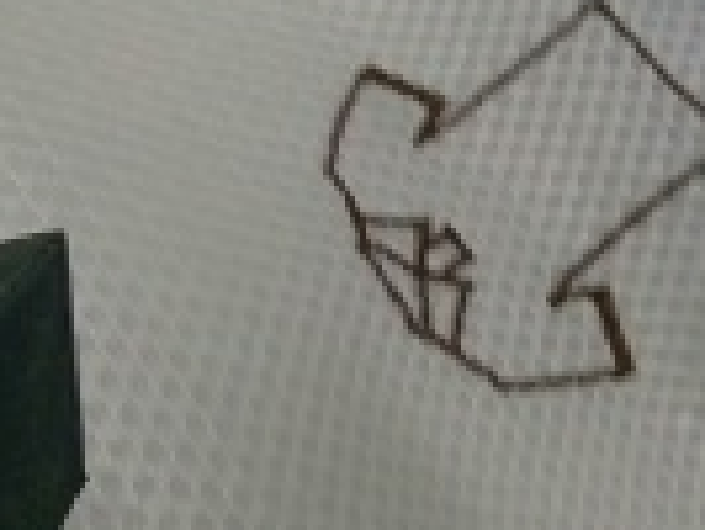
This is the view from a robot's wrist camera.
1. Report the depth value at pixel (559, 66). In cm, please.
18.6 cm
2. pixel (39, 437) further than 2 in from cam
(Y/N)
Y
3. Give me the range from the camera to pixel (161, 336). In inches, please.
6.3 in
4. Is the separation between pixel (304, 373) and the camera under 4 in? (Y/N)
N
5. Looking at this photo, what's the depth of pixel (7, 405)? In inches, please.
3.3 in
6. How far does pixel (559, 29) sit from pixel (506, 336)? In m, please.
0.052 m
